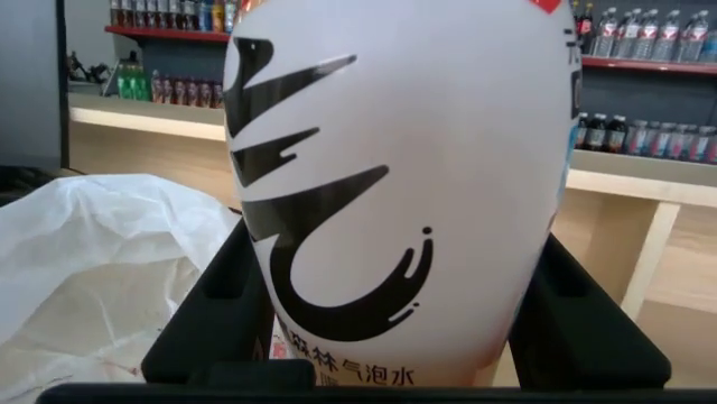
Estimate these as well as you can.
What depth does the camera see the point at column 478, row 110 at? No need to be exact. It's roughly 0.06 meters from the lens.
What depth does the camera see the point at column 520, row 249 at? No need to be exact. It's roughly 0.07 meters from the lens.
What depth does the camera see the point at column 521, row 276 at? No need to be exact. It's roughly 0.07 meters from the lens.
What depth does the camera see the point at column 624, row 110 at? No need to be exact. It's roughly 1.56 meters from the lens.
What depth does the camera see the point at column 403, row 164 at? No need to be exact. It's roughly 0.06 meters from the lens.
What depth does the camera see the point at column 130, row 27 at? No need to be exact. It's roughly 1.71 meters from the lens.
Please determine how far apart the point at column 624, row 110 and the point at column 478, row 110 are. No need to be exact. About 1.92 meters, straight-line.
